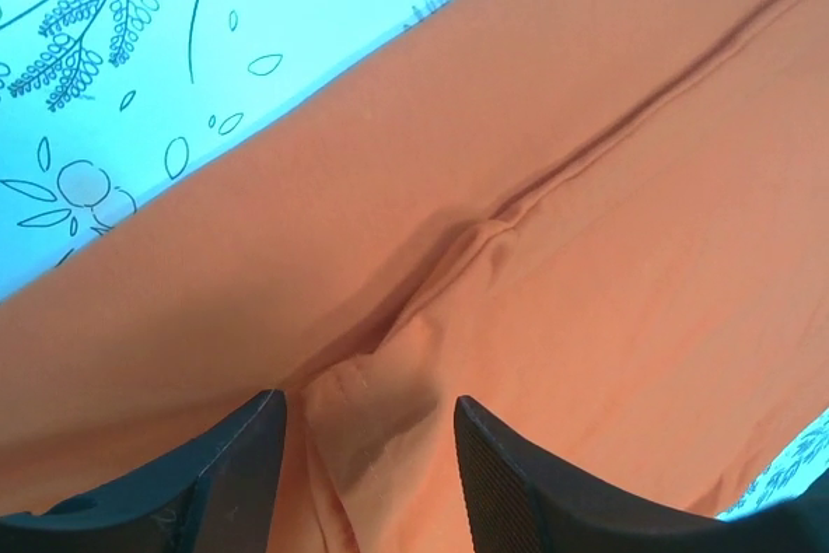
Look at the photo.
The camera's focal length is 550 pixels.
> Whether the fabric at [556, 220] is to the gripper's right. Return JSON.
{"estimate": true}
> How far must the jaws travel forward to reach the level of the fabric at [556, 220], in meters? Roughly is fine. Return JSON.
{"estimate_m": 0.07}
